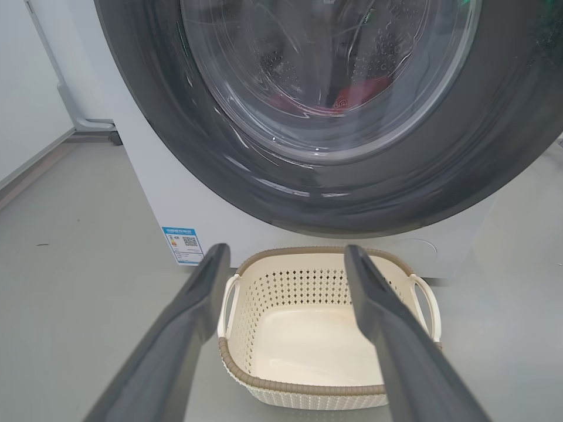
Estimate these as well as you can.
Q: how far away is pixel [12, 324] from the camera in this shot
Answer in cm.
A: Pixel [12, 324] appears at a camera distance of 56 centimetres.
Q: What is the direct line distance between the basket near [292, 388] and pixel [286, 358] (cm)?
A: The 3D distance between the basket near [292, 388] and pixel [286, 358] comes to 17 centimetres.
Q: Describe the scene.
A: A cream plastic laundry basket sits empty on a grey floor in front of a white front-loading washing machine. The machine's round door is closed, with wet laundry, some of it red, visible through the glass. Two blurry gripper fingers reach in from the bottom of the view.
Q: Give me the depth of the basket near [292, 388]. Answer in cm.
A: From where the picture was taken, the basket near [292, 388] is about 31 centimetres away.
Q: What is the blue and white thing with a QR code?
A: It is a label stuck on the front of the washing machine.
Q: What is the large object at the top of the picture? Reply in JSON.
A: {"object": "front-loading washing machine"}
